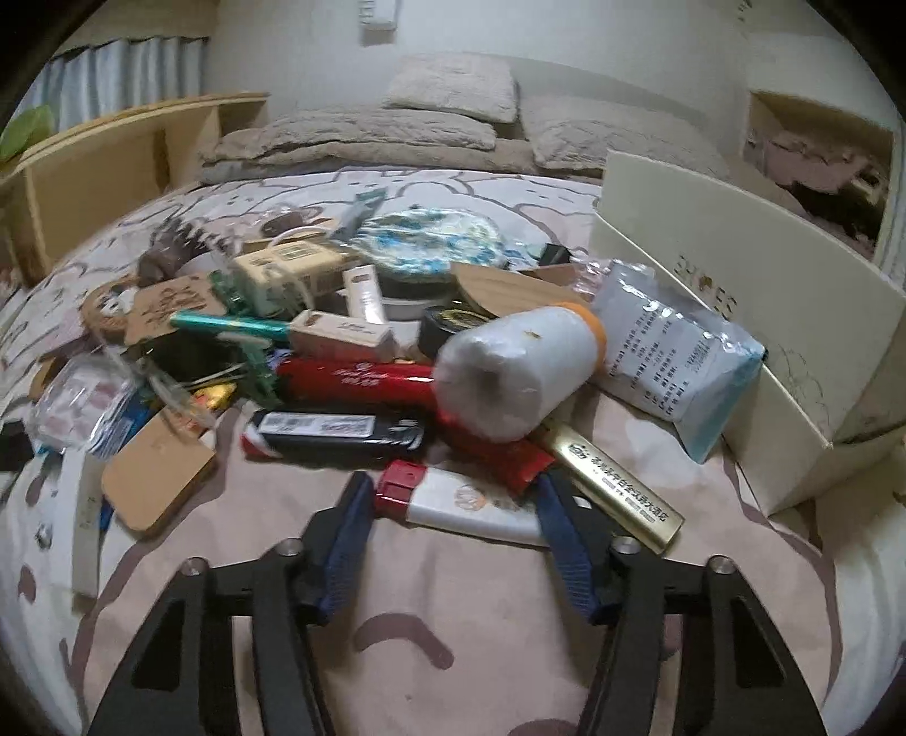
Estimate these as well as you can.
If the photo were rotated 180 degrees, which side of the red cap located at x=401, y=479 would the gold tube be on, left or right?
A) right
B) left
B)
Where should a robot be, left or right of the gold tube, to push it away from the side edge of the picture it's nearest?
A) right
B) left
A)
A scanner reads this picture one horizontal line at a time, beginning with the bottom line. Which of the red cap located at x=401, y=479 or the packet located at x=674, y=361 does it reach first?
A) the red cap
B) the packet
A)
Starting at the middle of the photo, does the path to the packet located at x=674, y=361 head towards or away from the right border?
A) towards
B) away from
A)
